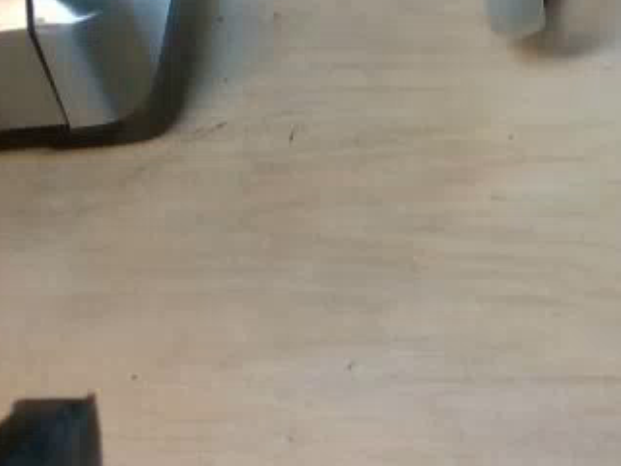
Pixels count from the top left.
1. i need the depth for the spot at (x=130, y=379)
Estimated at 33.0 centimetres.
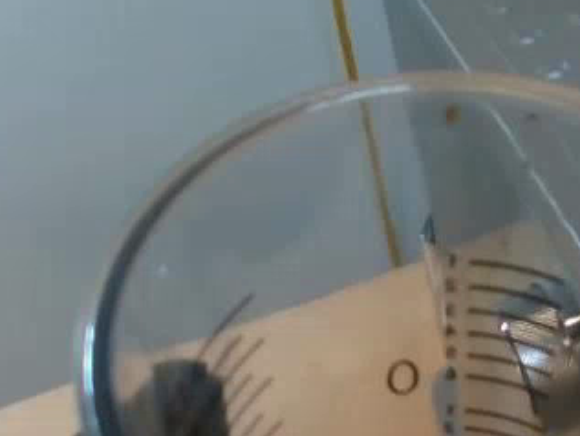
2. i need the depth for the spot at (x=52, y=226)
Estimated at 118.5 centimetres.
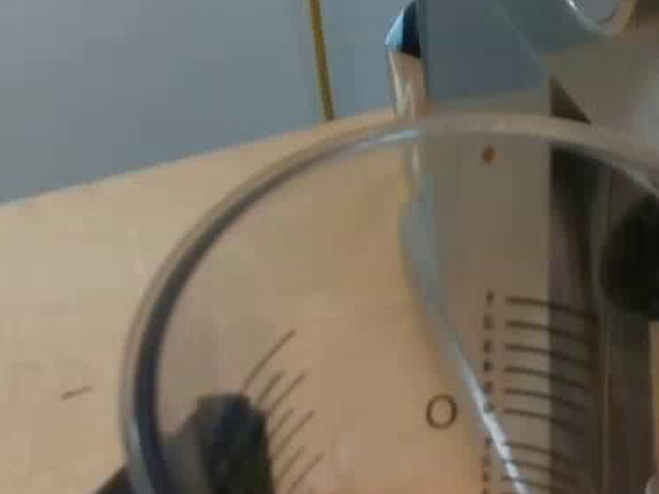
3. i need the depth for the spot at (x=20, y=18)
Estimated at 101.0 centimetres.
